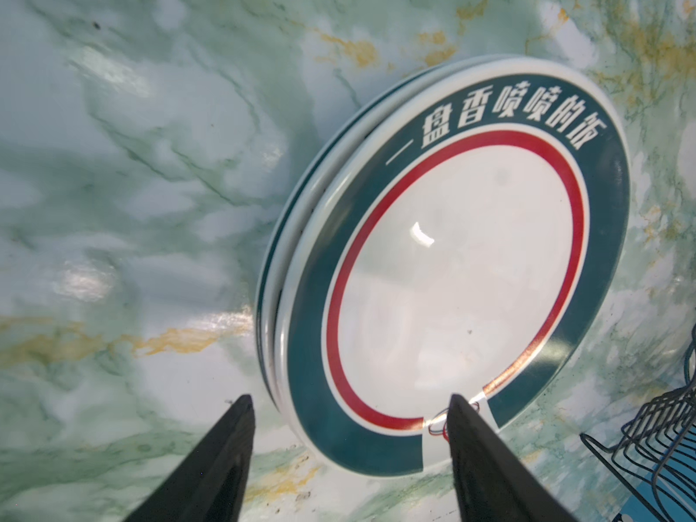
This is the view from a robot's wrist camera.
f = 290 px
**Question:** Need the vertical delta between the gripper's pointing axis and the plate seen at (451, 269) in end-effector coordinates. Tell me briefly.
**Answer:** I'd say 1.6 centimeters up.

**Question:** To get my fingers lined up with the plate seen at (451, 269), which way and how far do I move sideways? Tell me briefly.
**Answer:** About 5.1 centimeters right, I think.

**Question:** Along the approach direction, how far is the plate seen at (451, 269) past the fingertips? Tell me briefly.
**Answer:** 5.8 centimeters ahead.

